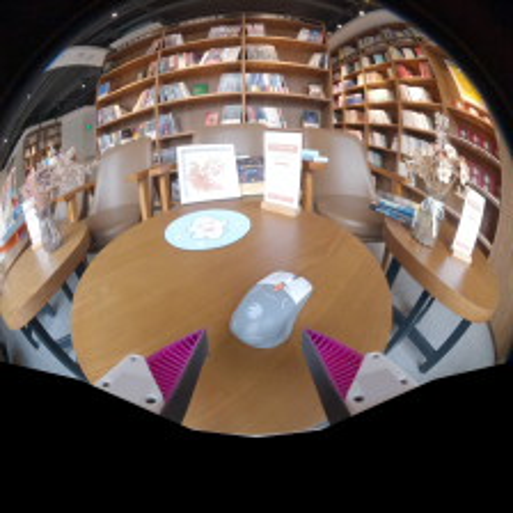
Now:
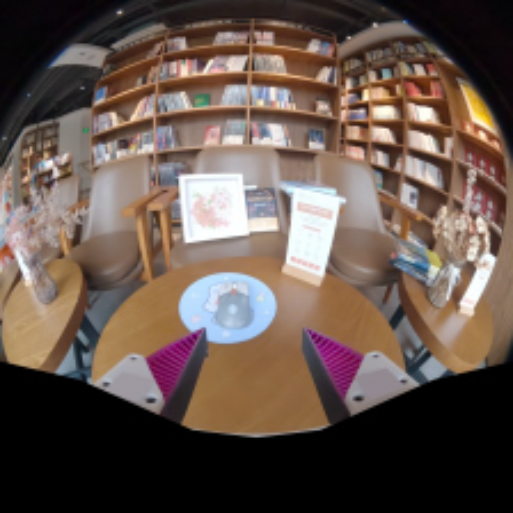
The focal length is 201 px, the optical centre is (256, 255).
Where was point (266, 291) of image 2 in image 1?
[243, 218]
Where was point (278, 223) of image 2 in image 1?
hidden
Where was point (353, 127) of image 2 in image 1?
[351, 111]
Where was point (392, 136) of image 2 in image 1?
[387, 117]
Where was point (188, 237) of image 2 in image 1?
[184, 198]
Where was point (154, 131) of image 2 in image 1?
[156, 120]
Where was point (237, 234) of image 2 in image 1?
[229, 196]
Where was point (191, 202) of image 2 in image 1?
[187, 169]
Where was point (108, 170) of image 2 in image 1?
[113, 153]
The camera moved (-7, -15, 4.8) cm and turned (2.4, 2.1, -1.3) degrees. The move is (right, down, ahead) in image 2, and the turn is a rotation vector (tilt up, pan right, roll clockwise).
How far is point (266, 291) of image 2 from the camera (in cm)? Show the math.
In image 1: (243, 218)
Lens distortion: small
Without the rotation = (243, 218) rotated by (-2.4, -2.1, 1.3) degrees = (236, 226)
Disparity in y = 226 - 291 = -65 px
Pixels from centre = 226 - 255 = -29 px
Depth = (focal length * move down - pixels from centre * move ahead) / disparity = (201 * (-15) - (-29) * 4.8) / (-65) = (-3015 - (-139.2)) / (-65) = -2875.8 / (-65) = 44.2 cm
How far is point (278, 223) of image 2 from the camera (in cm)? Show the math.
In image 1: hidden, so can't triangulate
Depth ≈ 95.9 cm
